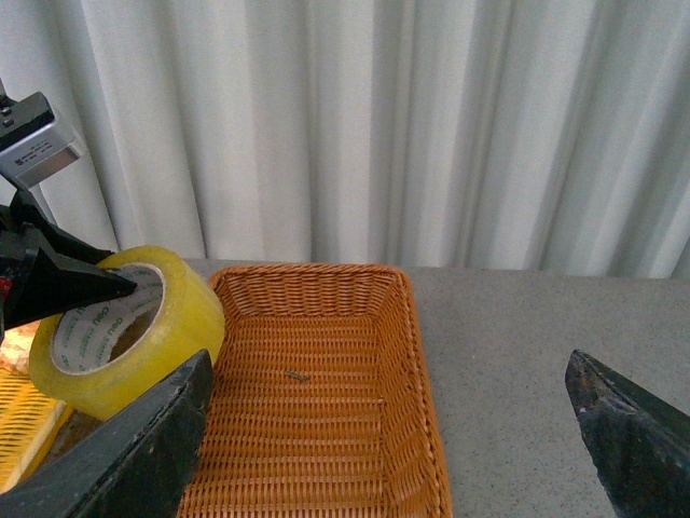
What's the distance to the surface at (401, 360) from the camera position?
16.7 inches

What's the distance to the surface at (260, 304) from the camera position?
21.4 inches

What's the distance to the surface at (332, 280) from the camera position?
21.2 inches

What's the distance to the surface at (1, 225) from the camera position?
9.3 inches

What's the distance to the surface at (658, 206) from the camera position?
24.7 inches

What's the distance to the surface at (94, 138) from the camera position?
24.1 inches

